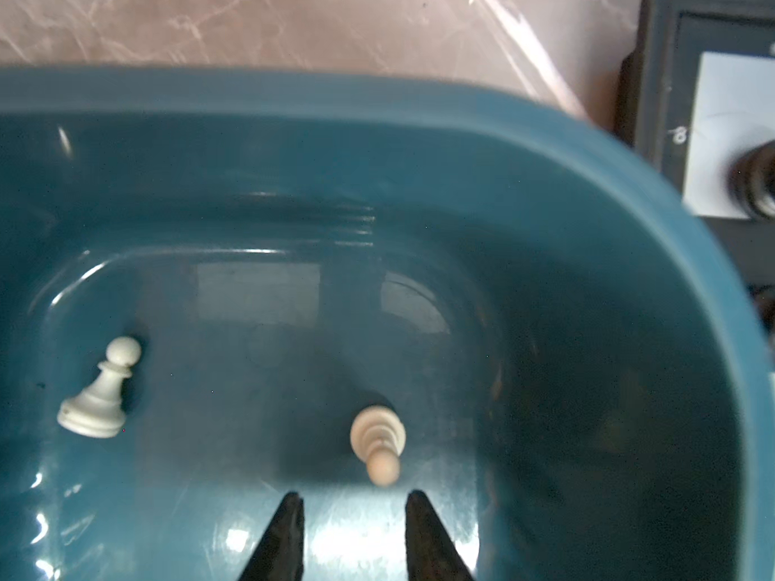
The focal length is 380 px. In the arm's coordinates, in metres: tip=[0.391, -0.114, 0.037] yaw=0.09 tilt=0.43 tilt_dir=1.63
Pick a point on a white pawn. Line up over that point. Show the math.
White pawn: pixel (90, 413)
Spot straight below the gripper: (351, 476)
Error right in the picture ≈ -0.071 m
Error up in the picture ≈ 0.022 m
Picture right, in the arm's axes = (cos(yaw), sin(yaw)) = (cos(0.09), sin(0.09)) = (0.996, 0.090)
Picture up, in the arm's axes = (-sin(yaw), cos(yaw)) = (-0.090, 0.996)
Move = error right * picture right + error up * picture up = -0.071 * (0.996, 0.090) + 0.022 * (-0.090, 0.996) = (-0.073, 0.016) m
Target = tip + move = (0.391, -0.114) + (-0.073, 0.016) = (0.318, -0.098) m
Distance to move = sqrt((-0.073)^2 + 0.016^2) = 0.075 m
Lined up to begin with (within 0.02 m)? 0.075 >= 0.02, so no
